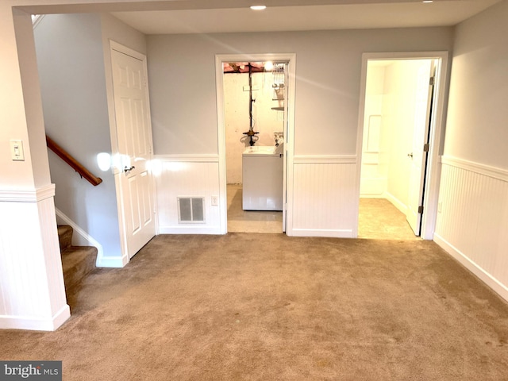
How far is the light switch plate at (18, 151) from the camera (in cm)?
197.7
